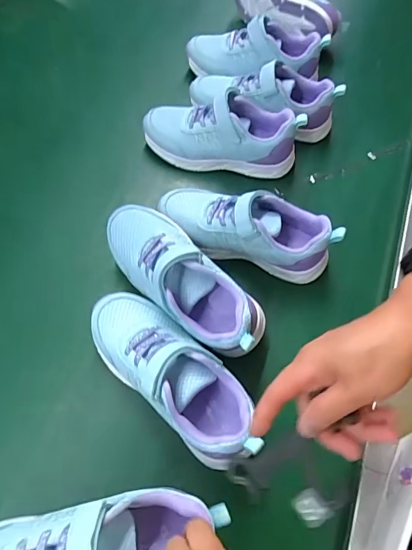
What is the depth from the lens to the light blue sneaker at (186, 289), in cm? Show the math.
Opposite edges: (112, 213), (254, 349)
Actual span across the line of sight: about 20.7 cm
Span in the image = sqrt((254 - 112)^2 + (349 - 213)^2) = 197 px
Focal length: about 410 px
Distance = focal length * actual span / span in the image = 410 * 20.7 / 197 = 43.1 cm
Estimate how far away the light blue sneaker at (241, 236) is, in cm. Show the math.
Opposite edges: (159, 201), (328, 253)
Actual span across the line of sight: about 21.2 cm
Span in the image = sqrt((328 - 159)^2 + (253 - 201)^2) = 177 px
Distance = focal length * actual span / span in the image = 410 * 21.2 / 177 = 49.1 cm
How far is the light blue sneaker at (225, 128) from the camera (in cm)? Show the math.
Opposite edges: (142, 122), (294, 139)
Actual span across the line of sight: about 20.9 cm
Span in the image = sqrt((294 - 142)^2 + (139 - 122)^2) = 153 px
Distance = focal length * actual span / span in the image = 410 * 20.9 / 153 = 56.0 cm
